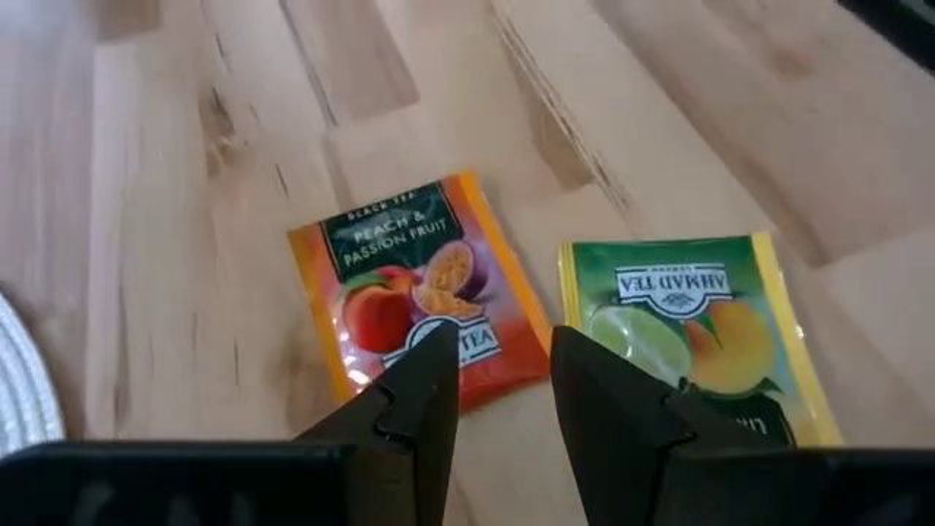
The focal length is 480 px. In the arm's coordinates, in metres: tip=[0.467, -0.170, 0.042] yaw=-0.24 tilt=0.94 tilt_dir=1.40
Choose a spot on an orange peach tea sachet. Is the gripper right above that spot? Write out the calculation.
Orange peach tea sachet: pixel (406, 262)
Going straight down, the gripper lands at: (515, 387)
Gap right in the image ≈ -0.032 m
Gap up in the image ≈ 0.039 m
Image right, in the arm's axes = (cos(yaw), sin(yaw)) = (cos(-0.24), sin(-0.24)) = (0.971, -0.238)
Image up, in the arm's axes = (-sin(yaw), cos(yaw)) = (0.238, 0.971)
Move = gap right * image right + gap up * image up = -0.032 * (0.971, -0.238) + 0.039 * (0.238, 0.971) = (-0.022, 0.045) m
Goal = tip + move = (0.467, -0.170) + (-0.022, 0.045) = (0.445, -0.125) m
Distance to move = sqrt((-0.022)^2 + 0.045^2) = 0.050 m
Lined up (within 0.02 m)? 0.050 >= 0.02, so no
